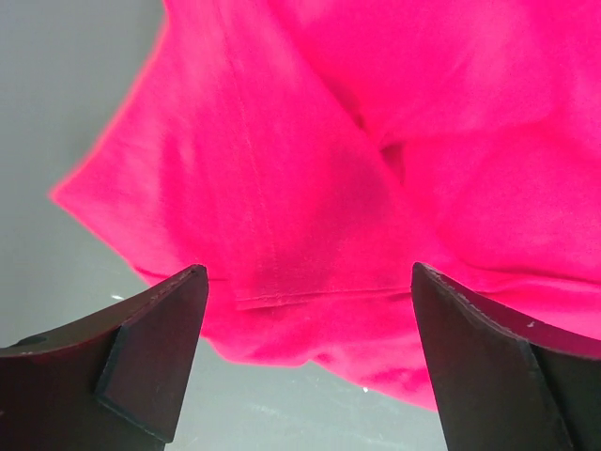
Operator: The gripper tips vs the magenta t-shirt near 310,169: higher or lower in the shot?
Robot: Lower
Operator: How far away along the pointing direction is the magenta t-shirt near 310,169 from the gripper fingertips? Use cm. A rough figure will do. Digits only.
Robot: 4
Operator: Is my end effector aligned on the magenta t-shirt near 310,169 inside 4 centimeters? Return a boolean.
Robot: True
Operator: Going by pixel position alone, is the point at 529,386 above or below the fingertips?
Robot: Below
